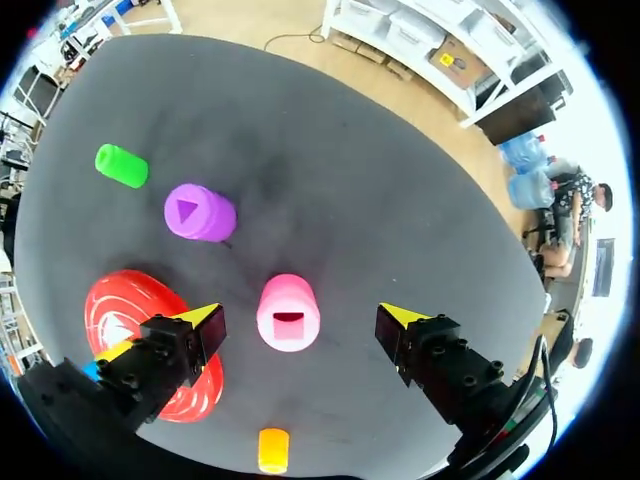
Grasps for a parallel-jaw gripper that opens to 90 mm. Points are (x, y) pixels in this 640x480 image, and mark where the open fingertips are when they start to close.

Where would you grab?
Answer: [[198, 252], [218, 179]]

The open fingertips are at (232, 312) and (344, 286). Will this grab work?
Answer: Yes

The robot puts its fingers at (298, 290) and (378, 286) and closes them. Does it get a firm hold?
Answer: No

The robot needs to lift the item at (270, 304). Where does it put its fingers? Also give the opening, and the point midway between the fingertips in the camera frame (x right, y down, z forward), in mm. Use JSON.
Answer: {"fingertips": [[247, 306], [330, 306]], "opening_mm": 56, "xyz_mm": [-12, 49, 135]}

